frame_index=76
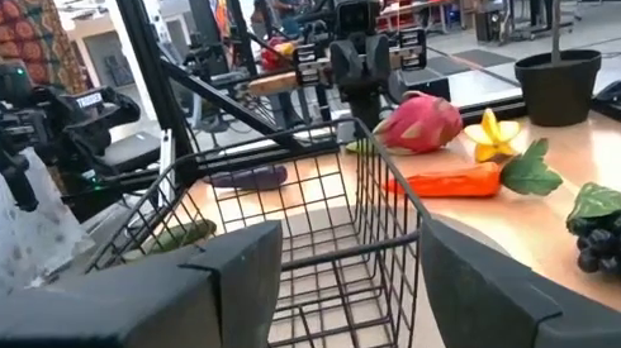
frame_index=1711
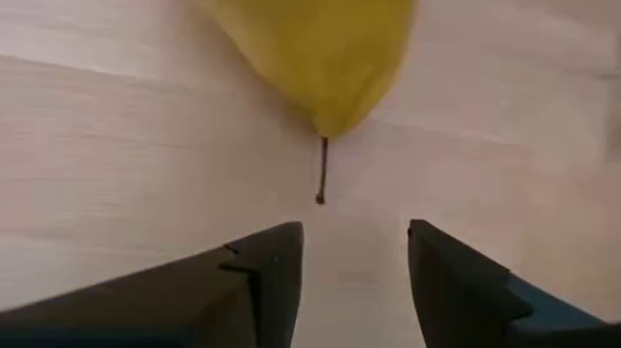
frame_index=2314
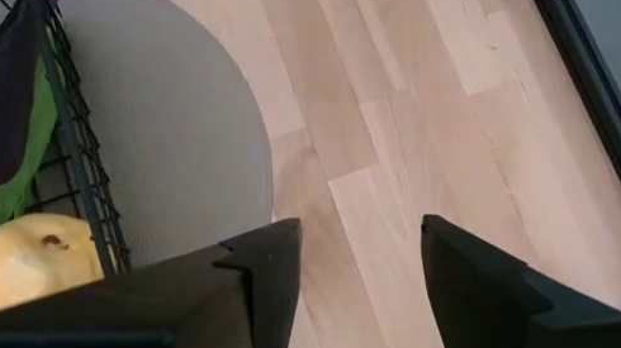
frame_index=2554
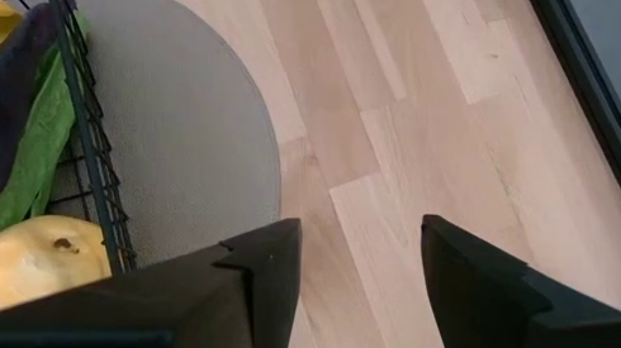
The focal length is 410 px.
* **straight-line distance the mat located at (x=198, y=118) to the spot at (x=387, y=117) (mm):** 159
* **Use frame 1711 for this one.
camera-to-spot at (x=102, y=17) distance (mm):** 120
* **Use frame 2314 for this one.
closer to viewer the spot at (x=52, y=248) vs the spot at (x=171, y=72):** spot at (x=52, y=248)
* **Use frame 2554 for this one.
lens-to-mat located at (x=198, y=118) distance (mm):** 340
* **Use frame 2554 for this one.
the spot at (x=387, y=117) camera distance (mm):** 352
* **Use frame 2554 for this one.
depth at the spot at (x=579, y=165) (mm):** 356
